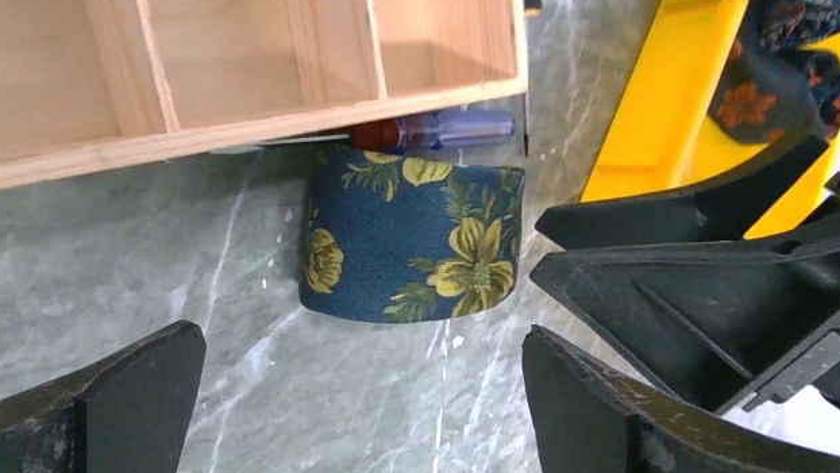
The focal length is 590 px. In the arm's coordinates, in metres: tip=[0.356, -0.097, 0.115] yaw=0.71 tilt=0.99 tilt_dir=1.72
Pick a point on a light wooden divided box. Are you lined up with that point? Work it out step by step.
Light wooden divided box: at (29, 60)
Going straight down, the gripper lands at: (206, 288)
Error right in the image ≈ -0.058 m
Error up in the image ≈ 0.076 m
Image right, in the arm's axes = (cos(yaw), sin(yaw)) = (cos(0.71), sin(0.71)) = (0.758, 0.652)
Image up, in the arm's axes = (-sin(yaw), cos(yaw)) = (-0.652, 0.758)
Move = error right * image right + error up * image up = -0.058 * (0.758, 0.652) + 0.076 * (-0.652, 0.758) = (-0.094, 0.020) m
Goal = tip + move = (0.356, -0.097) + (-0.094, 0.020) = (0.262, -0.077) m
Length of the move = sqrt((-0.094)^2 + 0.020^2) = 0.096 m
Lined up (within 0.02 m)? 0.096 >= 0.02, so no
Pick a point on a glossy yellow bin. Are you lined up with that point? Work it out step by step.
Glossy yellow bin: at (665, 150)
Going straight down, the gripper lands at: (206, 288)
Error right in the image ≈ 0.250 m
Error up in the image ≈ 0.065 m
Image right, in the arm's axes = (cos(yaw), sin(yaw)) = (cos(0.71), sin(0.71)) = (0.758, 0.652)
Image up, in the arm's axes = (-sin(yaw), cos(yaw)) = (-0.652, 0.758)
Move = error right * image right + error up * image up = 0.250 * (0.758, 0.652) + 0.065 * (-0.652, 0.758) = (0.147, 0.212) m
Goal = tip + move = (0.356, -0.097) + (0.147, 0.212) = (0.503, 0.115) m
Length of the move = sqrt(0.147^2 + 0.212^2) = 0.258 m
Lined up (within 0.02 m)? 0.258 >= 0.02, so no
